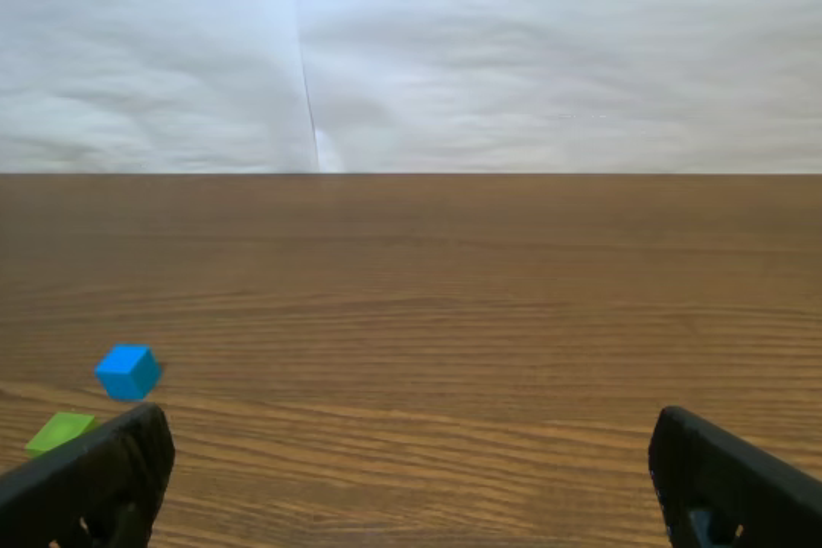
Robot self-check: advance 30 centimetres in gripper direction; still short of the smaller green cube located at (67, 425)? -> No
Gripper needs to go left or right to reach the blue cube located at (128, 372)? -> Left
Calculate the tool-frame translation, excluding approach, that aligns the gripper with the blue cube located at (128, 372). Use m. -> Left 0.191 metres, down 0.137 metres
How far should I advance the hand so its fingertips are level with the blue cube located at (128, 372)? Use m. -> 0.185 metres
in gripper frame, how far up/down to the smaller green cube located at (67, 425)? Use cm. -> Down 13.8 centimetres
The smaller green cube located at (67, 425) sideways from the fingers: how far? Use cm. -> Left 20.2 centimetres
